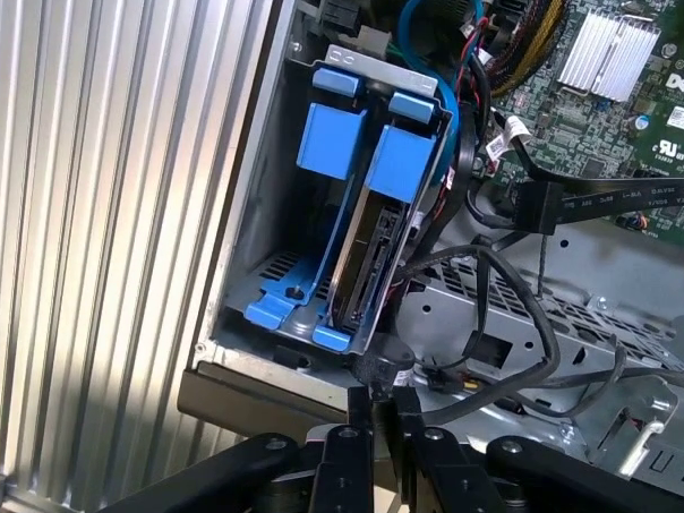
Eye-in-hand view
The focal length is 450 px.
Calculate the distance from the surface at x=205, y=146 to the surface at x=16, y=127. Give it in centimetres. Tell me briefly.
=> About 16.4 centimetres.
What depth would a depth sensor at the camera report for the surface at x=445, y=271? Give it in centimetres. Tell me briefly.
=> 28.8 centimetres from the camera.
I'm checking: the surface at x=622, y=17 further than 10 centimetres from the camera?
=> yes
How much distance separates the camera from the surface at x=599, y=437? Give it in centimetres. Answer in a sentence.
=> It's 21.7 centimetres away.
